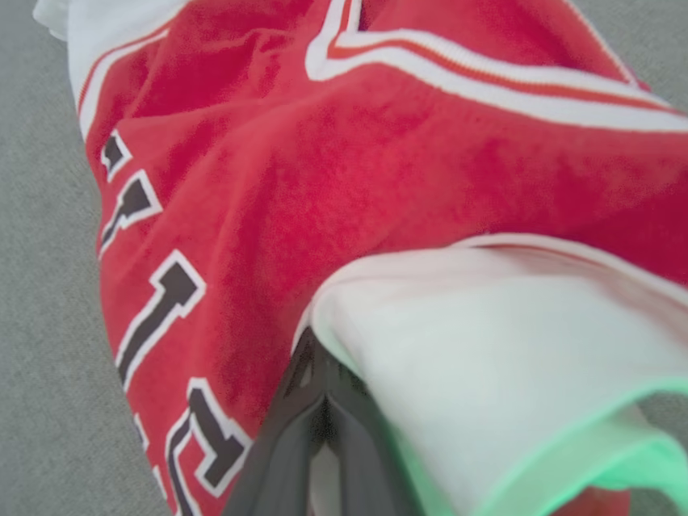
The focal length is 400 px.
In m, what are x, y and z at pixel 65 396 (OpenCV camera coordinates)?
(-0.113, 0.056, 0.152)

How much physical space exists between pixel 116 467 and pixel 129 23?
18.7 cm

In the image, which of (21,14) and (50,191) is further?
(21,14)

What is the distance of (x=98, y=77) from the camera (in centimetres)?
16.4

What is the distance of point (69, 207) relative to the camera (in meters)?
0.180

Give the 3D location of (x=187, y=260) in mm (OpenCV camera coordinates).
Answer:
(-47, 1, 117)

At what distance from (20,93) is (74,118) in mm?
51

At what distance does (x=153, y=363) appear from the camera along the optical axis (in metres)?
0.115

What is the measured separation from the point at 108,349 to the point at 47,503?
0.062 meters

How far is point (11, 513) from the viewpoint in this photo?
142 mm

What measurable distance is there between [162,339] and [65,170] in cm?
13.0

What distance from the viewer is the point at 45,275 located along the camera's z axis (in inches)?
6.71

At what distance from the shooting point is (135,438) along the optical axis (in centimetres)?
14.3

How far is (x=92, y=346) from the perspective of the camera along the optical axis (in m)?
0.157

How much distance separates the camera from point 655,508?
121 mm

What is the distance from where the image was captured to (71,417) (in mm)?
149

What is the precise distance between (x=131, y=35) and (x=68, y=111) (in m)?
0.064

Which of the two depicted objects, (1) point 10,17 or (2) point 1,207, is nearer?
(2) point 1,207

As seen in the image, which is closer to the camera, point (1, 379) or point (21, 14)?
point (1, 379)

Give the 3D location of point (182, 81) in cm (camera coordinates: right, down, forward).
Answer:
(-6.5, -7.0, 15.5)

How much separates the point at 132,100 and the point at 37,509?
16.6 cm
